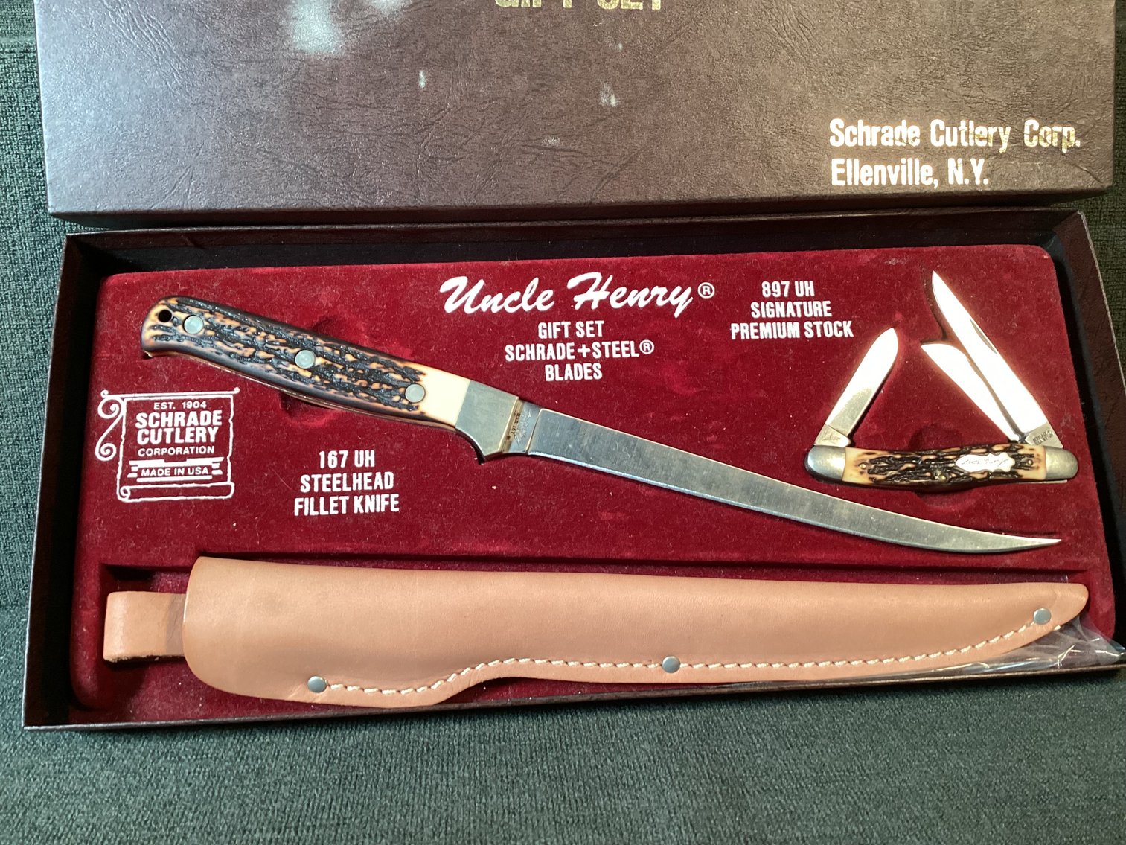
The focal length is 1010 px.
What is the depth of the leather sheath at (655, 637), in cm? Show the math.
Opposite edges: (104, 613), (1041, 637)
Actual size parallel to the image plane ≈ 28.5 cm
Size in the image = √((1041 - 104)² + (637 - 613)²) = 937 px
Distance = focal length · actual size / size in the image = 1010 · 28.5 / 937 = 30.7 cm
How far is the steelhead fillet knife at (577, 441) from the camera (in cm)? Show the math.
Opposite edges: (149, 309), (1022, 550)
Actual size parallel to the image plane ≈ 29.3 cm
Size in the image = √((1022 - 149)² + (550 - 309)²) = 906 px
Distance = focal length · actual size / size in the image = 1010 · 29.3 / 906 = 32.7 cm
